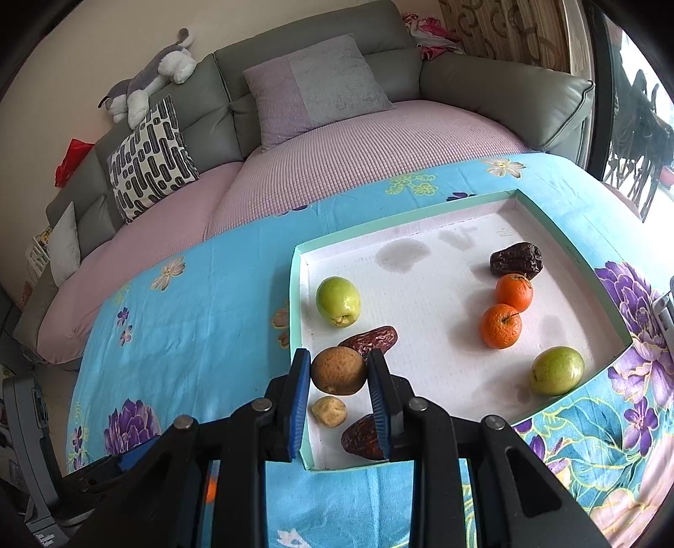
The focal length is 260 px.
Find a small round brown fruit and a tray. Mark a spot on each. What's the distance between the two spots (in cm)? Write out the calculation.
Small round brown fruit: pixel (338, 368), depth ≈ 11.1 cm
Tray: pixel (417, 267), depth ≈ 25.6 cm
Difference across the image ≈ 10.1 cm
Depth difference = 25.6 − 11.1 = 14.5 cm
Total distance = √(difference across the image² + depth difference²) = √(10.1² + 14.5²) = 17.7 cm
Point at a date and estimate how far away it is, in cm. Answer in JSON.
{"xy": [382, 337], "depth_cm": 19.6}
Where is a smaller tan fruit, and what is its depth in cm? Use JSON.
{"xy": [328, 409], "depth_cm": 17.4}
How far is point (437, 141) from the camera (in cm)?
41.9
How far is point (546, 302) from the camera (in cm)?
18.4
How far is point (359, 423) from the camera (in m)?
0.160
